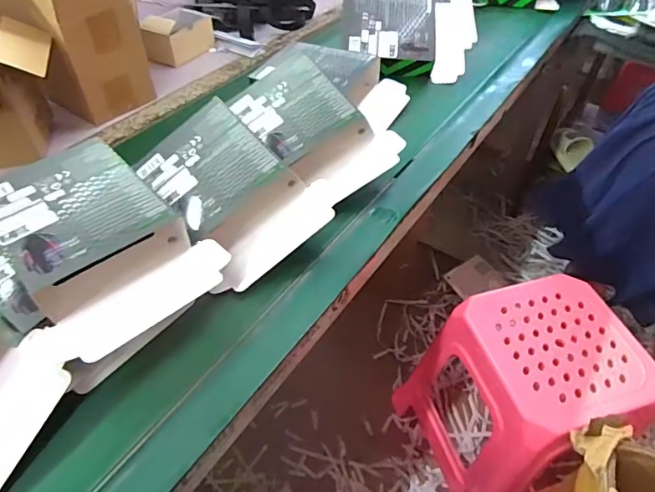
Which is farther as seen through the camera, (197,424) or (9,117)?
(9,117)

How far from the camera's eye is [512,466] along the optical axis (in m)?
0.849

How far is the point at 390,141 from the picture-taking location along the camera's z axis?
0.713m

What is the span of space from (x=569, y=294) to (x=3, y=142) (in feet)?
3.488

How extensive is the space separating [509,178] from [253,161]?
1.277m

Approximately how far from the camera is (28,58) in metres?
0.716

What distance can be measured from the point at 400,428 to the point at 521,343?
0.503m

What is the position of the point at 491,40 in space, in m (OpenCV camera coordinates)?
(0.378, -0.473, 1.090)

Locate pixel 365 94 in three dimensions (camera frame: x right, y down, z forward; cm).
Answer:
(7.2, -28.3, 88.6)

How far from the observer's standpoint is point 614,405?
2.611 ft

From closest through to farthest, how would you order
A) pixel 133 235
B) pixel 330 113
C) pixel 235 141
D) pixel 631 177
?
pixel 133 235 < pixel 235 141 < pixel 330 113 < pixel 631 177

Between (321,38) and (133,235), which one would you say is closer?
(133,235)

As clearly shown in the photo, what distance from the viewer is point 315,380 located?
1363mm

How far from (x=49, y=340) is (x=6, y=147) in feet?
1.553

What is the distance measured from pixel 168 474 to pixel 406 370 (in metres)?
1.002

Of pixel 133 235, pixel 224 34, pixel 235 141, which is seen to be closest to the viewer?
pixel 133 235

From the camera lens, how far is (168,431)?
1.512ft

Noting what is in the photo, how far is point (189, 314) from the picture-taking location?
0.559m

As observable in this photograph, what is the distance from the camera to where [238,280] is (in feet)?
1.894

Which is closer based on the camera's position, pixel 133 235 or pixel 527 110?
pixel 133 235

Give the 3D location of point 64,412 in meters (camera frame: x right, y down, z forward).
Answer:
(-0.254, 0.161, 0.464)

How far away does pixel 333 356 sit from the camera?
1403 millimetres

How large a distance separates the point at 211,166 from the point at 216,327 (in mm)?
215
